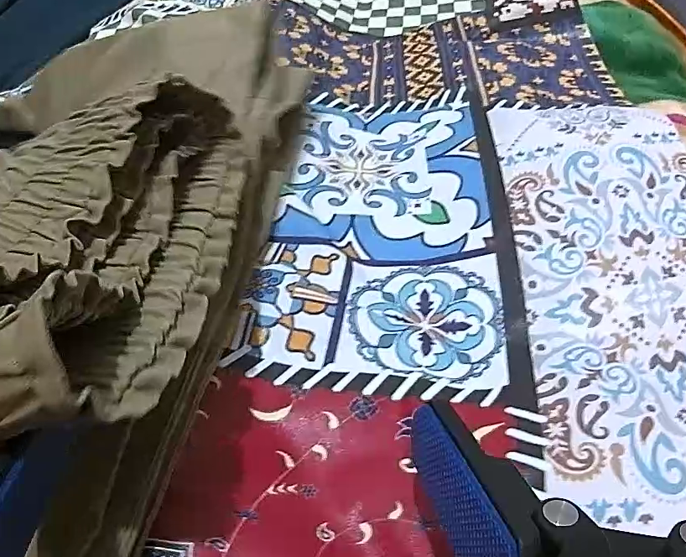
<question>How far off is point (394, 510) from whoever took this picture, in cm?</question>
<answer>14 cm.</answer>
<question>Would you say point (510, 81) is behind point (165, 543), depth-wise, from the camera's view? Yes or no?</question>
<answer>Yes.</answer>
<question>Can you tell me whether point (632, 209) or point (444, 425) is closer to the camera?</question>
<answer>Point (444, 425).</answer>
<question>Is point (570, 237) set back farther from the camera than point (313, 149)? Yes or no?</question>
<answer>No.</answer>
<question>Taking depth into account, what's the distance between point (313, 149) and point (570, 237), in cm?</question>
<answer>15 cm.</answer>
